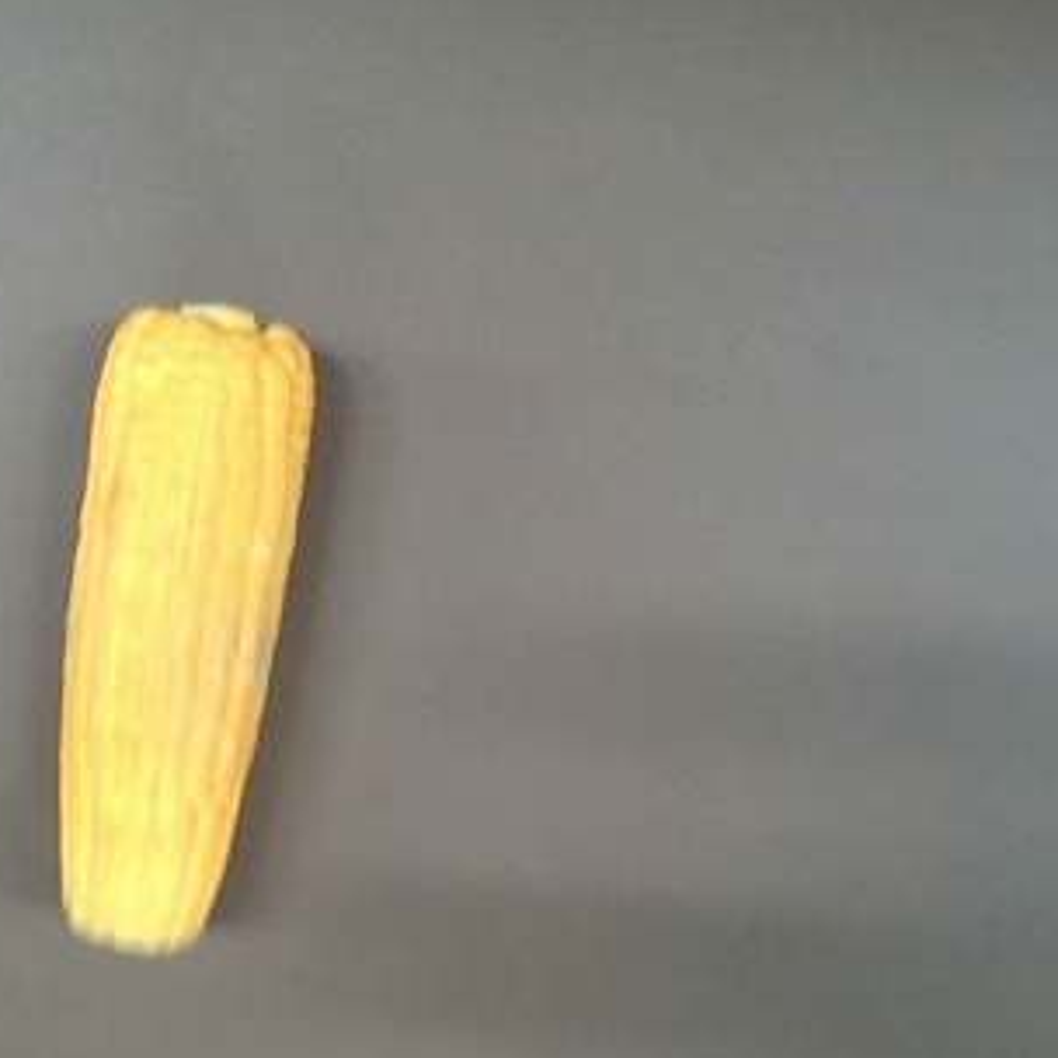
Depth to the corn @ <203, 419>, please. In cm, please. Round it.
30 cm
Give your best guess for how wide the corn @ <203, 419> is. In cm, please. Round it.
5 cm
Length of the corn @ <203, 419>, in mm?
155 mm
